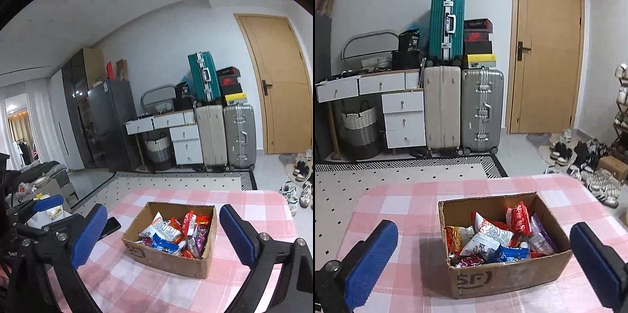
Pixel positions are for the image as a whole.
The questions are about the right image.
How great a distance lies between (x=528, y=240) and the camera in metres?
0.325

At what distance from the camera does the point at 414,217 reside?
0.478 m

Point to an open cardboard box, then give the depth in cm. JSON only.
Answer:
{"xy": [517, 274], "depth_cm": 26.7}

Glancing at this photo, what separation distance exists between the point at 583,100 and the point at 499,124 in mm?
1323

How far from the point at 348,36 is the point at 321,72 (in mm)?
459

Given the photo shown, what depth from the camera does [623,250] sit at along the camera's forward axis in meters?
0.350

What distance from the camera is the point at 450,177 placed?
1482 mm

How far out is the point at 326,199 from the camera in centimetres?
116.9

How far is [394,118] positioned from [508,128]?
1.280 metres

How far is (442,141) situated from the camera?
1762 mm

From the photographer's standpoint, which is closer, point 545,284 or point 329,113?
point 545,284

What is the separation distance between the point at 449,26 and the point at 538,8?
45.45 inches

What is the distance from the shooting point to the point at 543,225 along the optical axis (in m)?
0.368

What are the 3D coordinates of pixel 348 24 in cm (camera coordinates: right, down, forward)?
(-127.8, -135.0, 151.1)

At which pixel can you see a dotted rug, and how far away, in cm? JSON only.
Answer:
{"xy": [335, 193], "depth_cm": 123.7}

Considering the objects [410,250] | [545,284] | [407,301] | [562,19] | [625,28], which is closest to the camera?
[407,301]

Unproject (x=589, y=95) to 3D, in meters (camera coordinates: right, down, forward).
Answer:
(1.412, -0.759, 2.133)

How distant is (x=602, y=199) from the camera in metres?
1.177

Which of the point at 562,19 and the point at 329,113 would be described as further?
the point at 562,19
